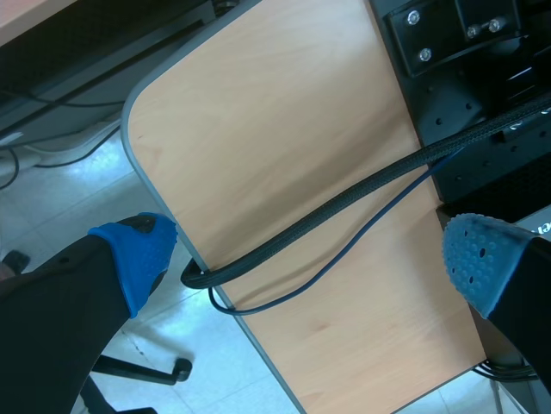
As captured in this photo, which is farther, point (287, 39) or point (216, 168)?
point (216, 168)

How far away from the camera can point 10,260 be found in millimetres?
1084

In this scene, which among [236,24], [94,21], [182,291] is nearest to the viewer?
[236,24]

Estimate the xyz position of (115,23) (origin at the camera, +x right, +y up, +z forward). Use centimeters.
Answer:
(-20.1, 23.4, 41.4)

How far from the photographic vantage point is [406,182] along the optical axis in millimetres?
329

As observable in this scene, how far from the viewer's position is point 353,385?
0.410 metres

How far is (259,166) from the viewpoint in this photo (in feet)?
1.025

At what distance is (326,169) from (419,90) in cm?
10.6

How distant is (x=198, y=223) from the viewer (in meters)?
0.326

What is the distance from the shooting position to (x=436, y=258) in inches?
14.22

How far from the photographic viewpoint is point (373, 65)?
0.961ft

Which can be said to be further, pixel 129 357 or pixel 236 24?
pixel 129 357

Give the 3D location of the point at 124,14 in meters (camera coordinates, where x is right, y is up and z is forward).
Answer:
(-0.188, 0.244, 0.410)

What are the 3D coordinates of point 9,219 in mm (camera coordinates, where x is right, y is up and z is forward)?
(-852, -19, 1063)

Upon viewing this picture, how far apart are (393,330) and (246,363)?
108.6 centimetres

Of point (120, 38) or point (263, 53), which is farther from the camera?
point (120, 38)

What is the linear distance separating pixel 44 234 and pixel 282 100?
1116 millimetres

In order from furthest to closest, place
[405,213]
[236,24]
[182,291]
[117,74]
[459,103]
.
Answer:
[182,291], [117,74], [405,213], [459,103], [236,24]

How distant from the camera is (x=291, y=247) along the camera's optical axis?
342mm

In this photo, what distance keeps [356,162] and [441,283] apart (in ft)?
0.567

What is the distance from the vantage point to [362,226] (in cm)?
34.1

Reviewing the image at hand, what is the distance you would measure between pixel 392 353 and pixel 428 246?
0.140 metres

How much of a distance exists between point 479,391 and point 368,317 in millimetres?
1560
